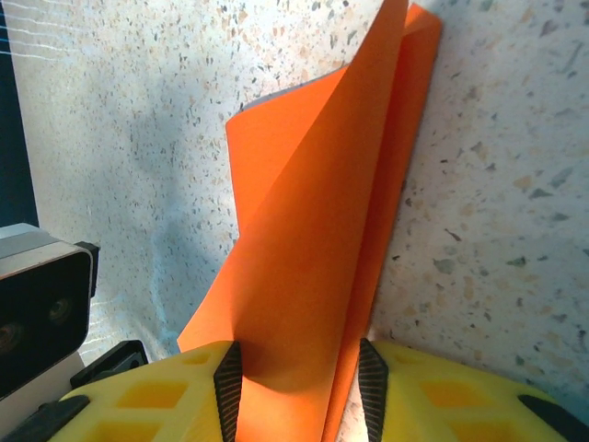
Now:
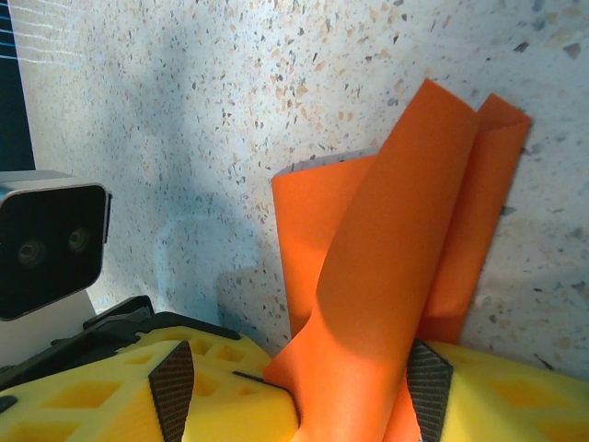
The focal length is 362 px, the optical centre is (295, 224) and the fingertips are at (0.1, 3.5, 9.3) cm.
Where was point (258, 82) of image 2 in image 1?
[207, 18]
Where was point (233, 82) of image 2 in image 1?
[187, 24]
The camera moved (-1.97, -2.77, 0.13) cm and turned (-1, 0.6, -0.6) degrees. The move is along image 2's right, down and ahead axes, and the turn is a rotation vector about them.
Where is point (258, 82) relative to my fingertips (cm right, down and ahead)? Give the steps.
In image 1: (207, 18)
Lens distortion: small
With the camera's turn undone = (207, 18) rotated by (1, -0.6, 0.6) degrees = (204, 8)
Parallax in y = 8 − 82 = -74 px
Pixels from centre = 8 − 224 = -216 px
Depth = (focal length × move down − pixels from centre × move ahead) / parallax = (362 × (-2.77) − (-216) × 0.13) / (-74) = (-1002.74 − (-28.08)) / (-74) = -974.66 / (-74) = 13.2 cm
Right of the camera = (x − centre x) × depth / focal length = (258 − 295) × 13.2 / 362 = -1.3 cm
Down from the camera = (y − centre y) × depth / focal length = (82 − 224) × 13.2 / 362 = -5.2 cm
From the fingertips = (right, down, depth) − fingertips = (-1.3, -5.2, 13.2) − (0.1, 3.5, 9.3) = (-1.4, -8.7, 3.9) cm
Would closing now pinch that exact spot? no
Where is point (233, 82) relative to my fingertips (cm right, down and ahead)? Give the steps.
In image 1: (187, 24)
Lens distortion: small
With the camera's turn undone = (187, 24) rotated by (1, -0.6, 0.6) degrees = (184, 14)
Parallax in y = 14 − 82 = -68 px
Pixels from centre = 14 − 224 = -210 px
Depth = (focal length × move down − pixels from centre × move ahead) / parallax = (362 × (-2.77) − (-210) × 0.13) / (-68) = (-1002.74 − (-27.3)) / (-68) = -975.44 / (-68) = 14.3 cm
Right of the camera = (x − centre x) × depth / focal length = (233 − 295) × 14.3 / 362 = -2.4 cm
Down from the camera = (y − centre y) × depth / focal length = (82 − 224) × 14.3 / 362 = -5.6 cm
From the fingertips = (right, down, depth) − fingertips = (-2.4, -5.6, 14.3) − (0.1, 3.5, 9.3) = (-2.5, -9.1, 5.0) cm
Would closing now pinch that exact spot? no
